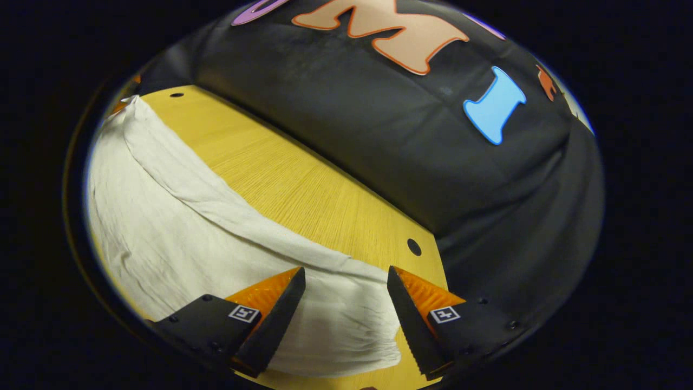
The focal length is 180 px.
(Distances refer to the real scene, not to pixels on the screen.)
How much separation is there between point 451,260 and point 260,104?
0.917m

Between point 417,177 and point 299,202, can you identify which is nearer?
point 299,202

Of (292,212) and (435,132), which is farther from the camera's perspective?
(435,132)

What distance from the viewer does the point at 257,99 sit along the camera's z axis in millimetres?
306

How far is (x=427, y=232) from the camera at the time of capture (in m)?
0.549

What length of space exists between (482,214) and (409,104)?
0.503m

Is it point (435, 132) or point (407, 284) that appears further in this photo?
point (435, 132)

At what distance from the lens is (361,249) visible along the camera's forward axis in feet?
0.888

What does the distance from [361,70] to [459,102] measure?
0.770 ft

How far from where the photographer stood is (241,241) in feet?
0.488

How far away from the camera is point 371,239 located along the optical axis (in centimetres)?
30.8

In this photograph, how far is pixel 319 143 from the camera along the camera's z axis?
1.261 ft

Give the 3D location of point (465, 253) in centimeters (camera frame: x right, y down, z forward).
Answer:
(50.8, 26.4, 58.8)

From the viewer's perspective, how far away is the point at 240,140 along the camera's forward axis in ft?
0.849

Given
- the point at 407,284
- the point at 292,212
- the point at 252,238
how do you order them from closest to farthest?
the point at 407,284
the point at 252,238
the point at 292,212

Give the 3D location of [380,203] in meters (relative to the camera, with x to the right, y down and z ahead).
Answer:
(0.088, 0.012, 0.447)

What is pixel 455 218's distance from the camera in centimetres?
50.4

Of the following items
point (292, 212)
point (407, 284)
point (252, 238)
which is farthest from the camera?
point (292, 212)

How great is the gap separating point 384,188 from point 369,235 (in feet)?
0.628

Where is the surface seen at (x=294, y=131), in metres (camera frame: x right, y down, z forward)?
(-0.125, -0.182, 0.369)

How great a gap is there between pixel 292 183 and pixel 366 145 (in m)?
0.202

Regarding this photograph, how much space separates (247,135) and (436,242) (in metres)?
0.650

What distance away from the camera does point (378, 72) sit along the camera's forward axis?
0.861 feet
